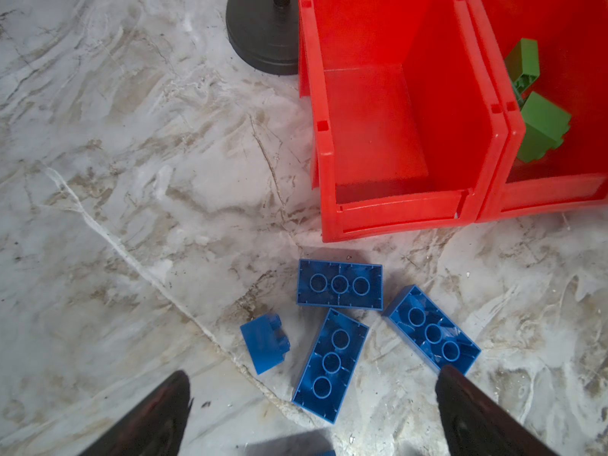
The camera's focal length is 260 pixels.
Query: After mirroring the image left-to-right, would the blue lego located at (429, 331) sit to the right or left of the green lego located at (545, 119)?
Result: right
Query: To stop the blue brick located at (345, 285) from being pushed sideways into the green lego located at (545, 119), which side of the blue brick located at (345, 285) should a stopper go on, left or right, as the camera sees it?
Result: right
